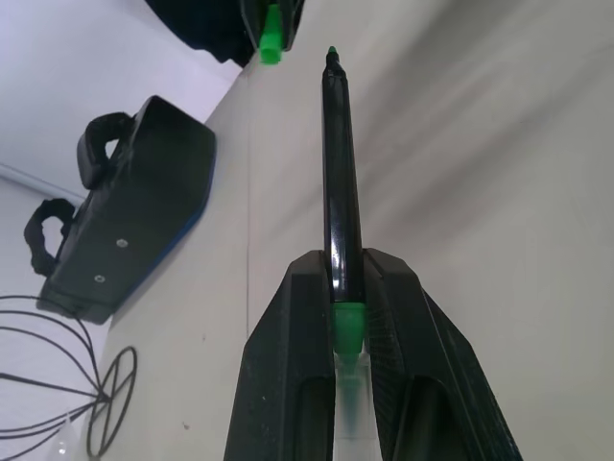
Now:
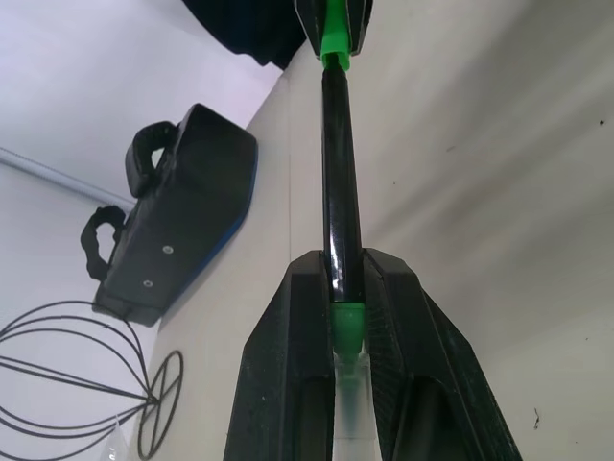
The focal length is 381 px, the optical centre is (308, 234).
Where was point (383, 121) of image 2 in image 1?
hidden
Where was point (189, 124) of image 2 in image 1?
[146, 116]
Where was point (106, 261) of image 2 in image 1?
[54, 256]
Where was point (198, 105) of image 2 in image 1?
[155, 97]
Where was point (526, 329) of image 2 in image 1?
[462, 304]
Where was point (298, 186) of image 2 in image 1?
[257, 180]
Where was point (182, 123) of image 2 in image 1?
[139, 114]
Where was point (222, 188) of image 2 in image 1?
[179, 182]
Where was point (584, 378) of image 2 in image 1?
[507, 342]
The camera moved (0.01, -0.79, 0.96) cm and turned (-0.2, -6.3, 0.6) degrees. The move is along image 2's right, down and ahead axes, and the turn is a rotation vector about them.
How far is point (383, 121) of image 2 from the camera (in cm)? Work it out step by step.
Same point in image 1: hidden, so can't triangulate
Estimated depth ≈ 29.4 cm
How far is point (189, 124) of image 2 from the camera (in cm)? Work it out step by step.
Same point in image 1: (146, 116)
Lens distortion: small
With the camera's turn undone = (146, 116) rotated by (0.2, 6.3, -0.6) degrees = (192, 121)
Shift in x = 192 − 189 = 3 px, too small to triangulate
Estimated depth ≈ 51.2 cm
